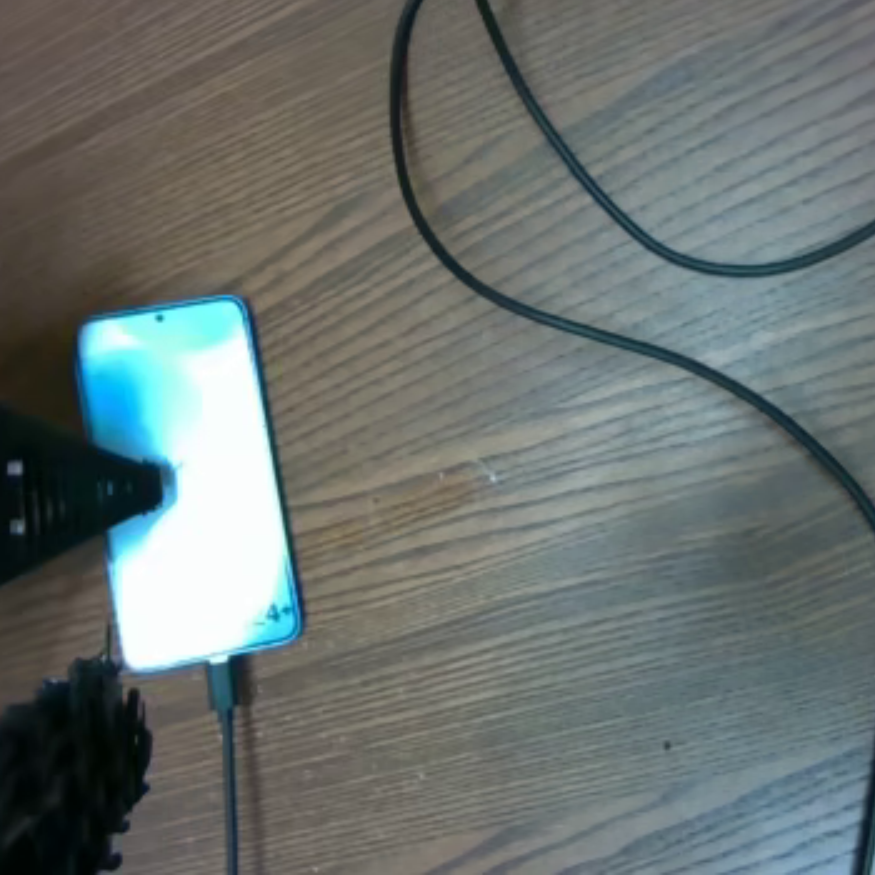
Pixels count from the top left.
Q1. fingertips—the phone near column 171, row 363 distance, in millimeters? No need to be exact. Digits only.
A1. 338

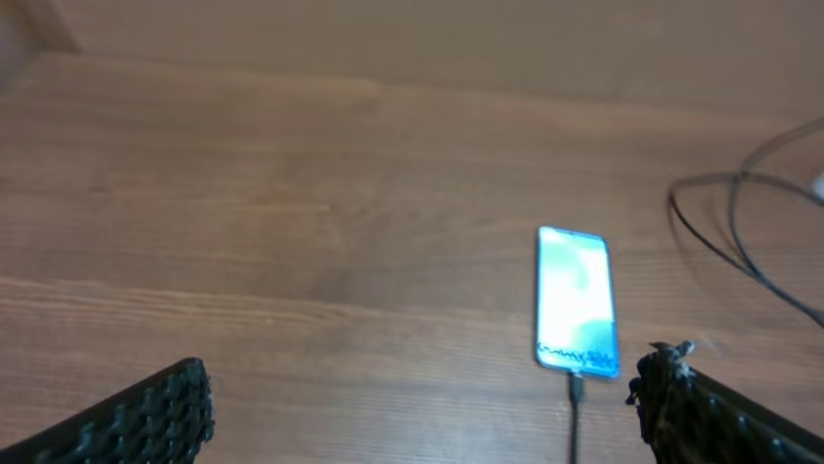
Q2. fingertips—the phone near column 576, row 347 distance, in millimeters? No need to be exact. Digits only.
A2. 338

